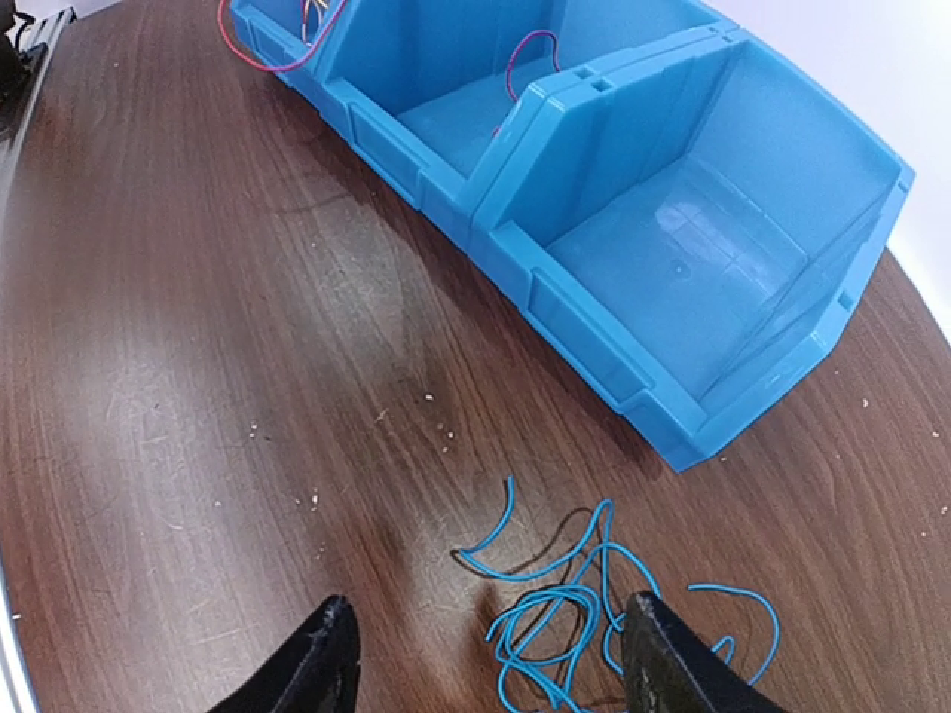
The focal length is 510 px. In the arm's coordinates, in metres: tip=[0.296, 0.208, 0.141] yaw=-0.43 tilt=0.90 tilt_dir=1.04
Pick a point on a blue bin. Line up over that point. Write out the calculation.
Blue bin: pixel (675, 204)
Going straight down, the gripper lands at: (454, 608)
Offset right in the picture ~ 0.147 m
Offset up in the picture ~ 0.245 m
Picture right, in the arm's axes = (cos(yaw), sin(yaw)) = (cos(-0.43), sin(-0.43)) = (0.909, -0.417)
Picture up, in the arm's axes = (-sin(yaw), cos(yaw)) = (0.417, 0.909)
Move = offset right * picture right + offset up * picture up = 0.147 * (0.909, -0.417) + 0.245 * (0.417, 0.909) = (0.236, 0.161) m
New position = tip + move = (0.296, 0.208) + (0.236, 0.161) = (0.532, 0.369) m
Length of the move = sqrt(0.236**2 + 0.161**2) = 0.286 m
Lined up before moving (within 0.02 m)? 0.286 >= 0.02, so no
